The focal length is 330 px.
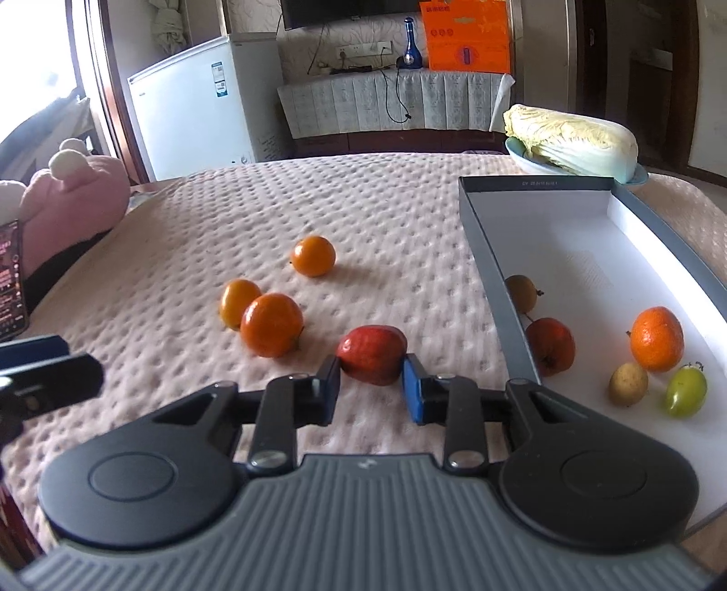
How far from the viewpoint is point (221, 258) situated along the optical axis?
0.31m

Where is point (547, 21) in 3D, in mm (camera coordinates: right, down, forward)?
(1038, -1500, 1313)

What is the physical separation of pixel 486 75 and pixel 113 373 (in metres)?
1.72

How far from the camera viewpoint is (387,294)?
0.24 metres

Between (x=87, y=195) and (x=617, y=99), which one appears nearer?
(x=87, y=195)

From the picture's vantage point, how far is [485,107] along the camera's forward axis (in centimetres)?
144.3

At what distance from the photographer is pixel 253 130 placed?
63.70 inches

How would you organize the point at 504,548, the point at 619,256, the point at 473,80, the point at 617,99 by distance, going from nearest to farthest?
1. the point at 504,548
2. the point at 619,256
3. the point at 473,80
4. the point at 617,99

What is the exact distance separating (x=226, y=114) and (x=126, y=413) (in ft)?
5.82

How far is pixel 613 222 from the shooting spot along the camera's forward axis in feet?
0.92

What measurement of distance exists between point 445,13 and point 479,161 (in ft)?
4.36

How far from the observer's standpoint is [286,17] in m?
1.60

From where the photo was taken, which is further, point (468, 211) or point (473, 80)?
point (473, 80)

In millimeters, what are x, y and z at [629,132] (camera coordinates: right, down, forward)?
(325, -183, 296)

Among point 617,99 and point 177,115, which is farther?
point 617,99

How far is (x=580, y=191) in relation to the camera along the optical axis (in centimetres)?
28.2

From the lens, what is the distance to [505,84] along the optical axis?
1.32 meters

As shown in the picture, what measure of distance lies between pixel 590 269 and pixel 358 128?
5.516ft

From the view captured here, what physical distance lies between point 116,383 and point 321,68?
220.4 cm

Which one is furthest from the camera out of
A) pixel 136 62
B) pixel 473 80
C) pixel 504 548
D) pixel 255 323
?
pixel 136 62

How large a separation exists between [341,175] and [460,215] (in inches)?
7.87

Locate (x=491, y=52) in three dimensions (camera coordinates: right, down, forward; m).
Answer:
(0.582, -1.077, 1.256)

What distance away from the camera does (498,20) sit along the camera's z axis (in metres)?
1.12
